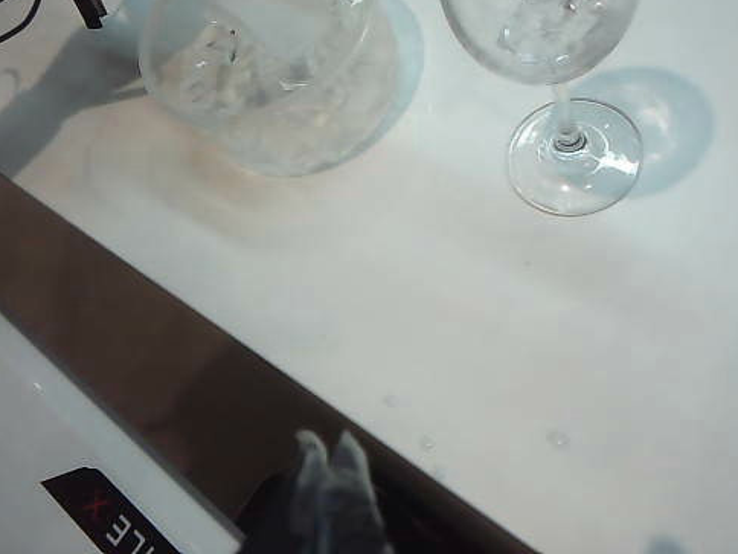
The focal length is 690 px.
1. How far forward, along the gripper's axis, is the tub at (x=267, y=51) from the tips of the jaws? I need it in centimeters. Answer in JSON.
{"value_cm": 37.1}
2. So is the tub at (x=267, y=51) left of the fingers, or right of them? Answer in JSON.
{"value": "left"}
